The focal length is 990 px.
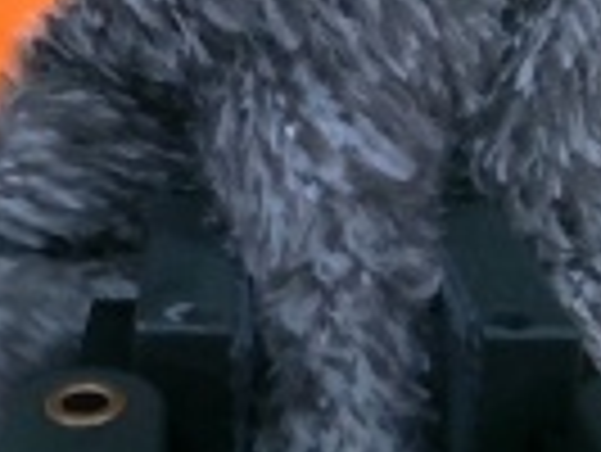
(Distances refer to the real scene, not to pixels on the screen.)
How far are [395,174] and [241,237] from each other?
1.4cm

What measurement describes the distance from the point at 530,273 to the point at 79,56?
46 millimetres

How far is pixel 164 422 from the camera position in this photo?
69 mm

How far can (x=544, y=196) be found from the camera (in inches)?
3.83

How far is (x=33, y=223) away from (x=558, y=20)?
54 mm

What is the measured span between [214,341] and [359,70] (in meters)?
0.027

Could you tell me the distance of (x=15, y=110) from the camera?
9.7 centimetres

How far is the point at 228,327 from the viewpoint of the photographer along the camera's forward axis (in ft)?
0.247

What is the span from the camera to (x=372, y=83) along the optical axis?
0.282 feet

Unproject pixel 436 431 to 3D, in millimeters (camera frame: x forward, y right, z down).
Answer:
(84, 11, 17)

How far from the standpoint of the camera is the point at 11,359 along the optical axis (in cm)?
9.1

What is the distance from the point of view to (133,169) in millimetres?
95

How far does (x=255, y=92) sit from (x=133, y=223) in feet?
0.067

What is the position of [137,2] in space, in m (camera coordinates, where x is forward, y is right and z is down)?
(0.089, -0.015, -0.021)

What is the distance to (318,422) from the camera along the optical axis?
7.9 cm

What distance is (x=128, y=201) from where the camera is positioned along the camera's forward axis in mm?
96

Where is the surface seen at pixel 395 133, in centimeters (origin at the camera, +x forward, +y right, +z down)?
(8.6, 0.8, -0.8)

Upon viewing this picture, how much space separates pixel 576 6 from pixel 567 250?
0.024 m
